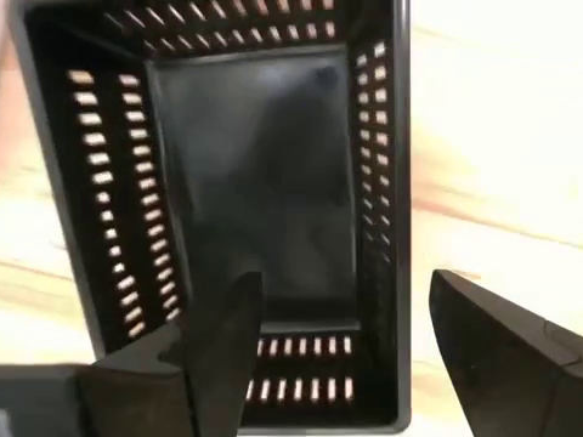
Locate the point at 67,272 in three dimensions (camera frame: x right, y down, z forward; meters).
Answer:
(-0.117, 0.028, 0.210)

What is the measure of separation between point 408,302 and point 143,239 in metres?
0.112

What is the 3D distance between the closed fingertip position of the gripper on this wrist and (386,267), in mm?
34

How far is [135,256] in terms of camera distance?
16.5 centimetres

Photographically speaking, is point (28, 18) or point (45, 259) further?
point (45, 259)

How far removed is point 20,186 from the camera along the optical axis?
0.651ft

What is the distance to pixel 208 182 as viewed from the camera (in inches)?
7.31

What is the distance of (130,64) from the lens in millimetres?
166

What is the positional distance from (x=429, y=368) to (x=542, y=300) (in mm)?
66

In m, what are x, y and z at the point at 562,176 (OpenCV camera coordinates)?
(0.121, -0.019, 0.170)

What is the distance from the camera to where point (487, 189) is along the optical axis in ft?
0.575

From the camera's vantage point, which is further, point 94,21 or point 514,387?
point 94,21

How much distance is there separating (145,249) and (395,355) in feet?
0.362

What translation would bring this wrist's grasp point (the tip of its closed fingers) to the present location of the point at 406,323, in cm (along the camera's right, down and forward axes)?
(2.4, 1.6, 2.2)

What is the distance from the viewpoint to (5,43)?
18.0 cm

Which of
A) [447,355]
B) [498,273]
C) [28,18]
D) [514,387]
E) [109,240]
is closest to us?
[514,387]

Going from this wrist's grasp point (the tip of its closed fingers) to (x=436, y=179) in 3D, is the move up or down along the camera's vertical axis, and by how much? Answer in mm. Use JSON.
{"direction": "up", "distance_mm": 37}

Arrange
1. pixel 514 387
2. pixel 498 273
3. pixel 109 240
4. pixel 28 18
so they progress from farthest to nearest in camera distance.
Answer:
pixel 498 273, pixel 109 240, pixel 28 18, pixel 514 387

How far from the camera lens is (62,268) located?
20.9 cm

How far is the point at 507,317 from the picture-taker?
0.241 feet

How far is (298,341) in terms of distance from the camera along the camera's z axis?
19.3 centimetres

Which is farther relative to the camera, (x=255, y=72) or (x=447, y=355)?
(x=255, y=72)

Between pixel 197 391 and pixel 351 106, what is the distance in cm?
13.5

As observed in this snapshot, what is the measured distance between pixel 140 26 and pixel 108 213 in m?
0.070

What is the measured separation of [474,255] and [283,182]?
0.097 metres

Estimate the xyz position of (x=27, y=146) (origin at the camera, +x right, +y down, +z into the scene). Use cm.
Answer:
(-12.6, -3.5, 19.2)

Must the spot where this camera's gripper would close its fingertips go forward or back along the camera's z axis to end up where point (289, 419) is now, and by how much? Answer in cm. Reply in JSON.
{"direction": "forward", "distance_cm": 4.5}
